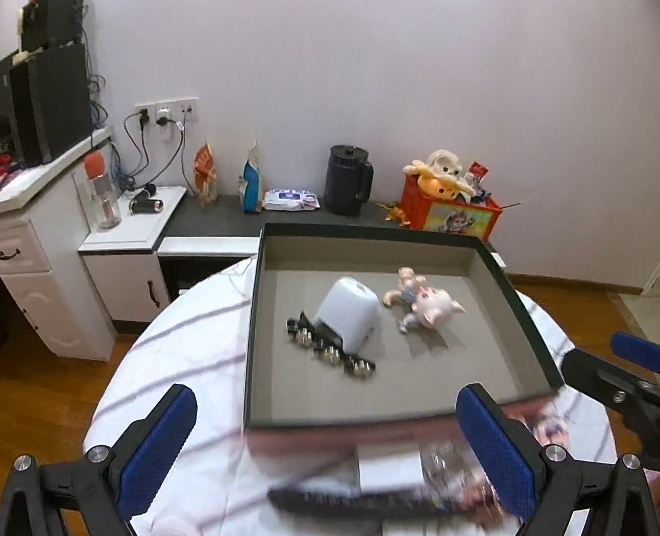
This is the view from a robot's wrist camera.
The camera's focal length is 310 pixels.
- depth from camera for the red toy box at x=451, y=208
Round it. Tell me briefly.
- Around 0.99 m.
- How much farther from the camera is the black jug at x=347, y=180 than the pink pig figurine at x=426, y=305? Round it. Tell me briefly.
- Roughly 0.71 m.
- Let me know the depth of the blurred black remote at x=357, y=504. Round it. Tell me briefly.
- Estimated at 0.16 m.
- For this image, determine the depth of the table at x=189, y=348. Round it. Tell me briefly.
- Close to 0.27 m.
